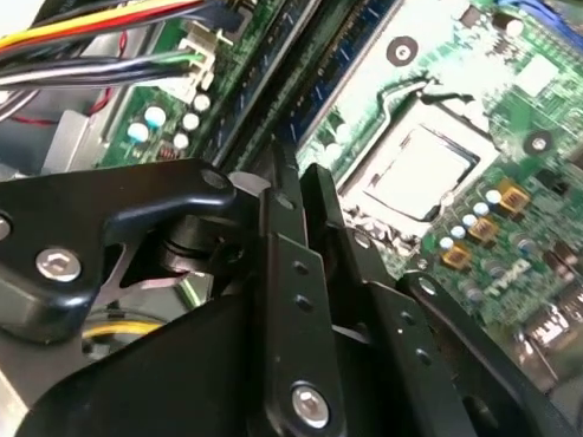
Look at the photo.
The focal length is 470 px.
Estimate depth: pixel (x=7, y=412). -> Approximately 6.3 cm.
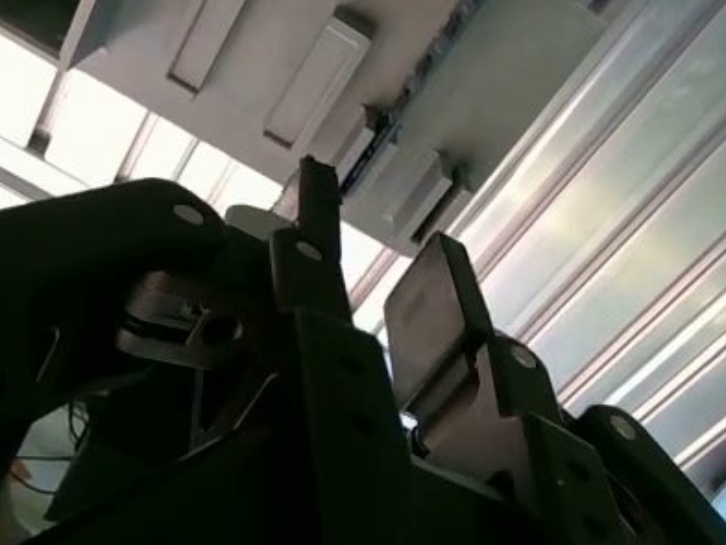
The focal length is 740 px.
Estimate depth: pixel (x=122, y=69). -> Approximately 29.1 cm.
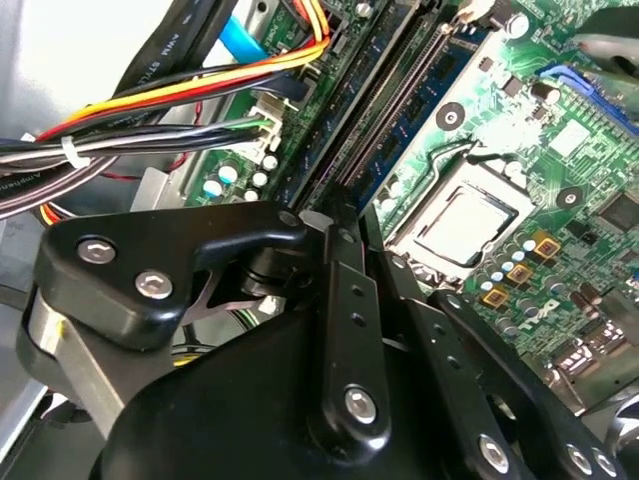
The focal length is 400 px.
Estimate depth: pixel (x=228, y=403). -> Approximately 6.4 cm.
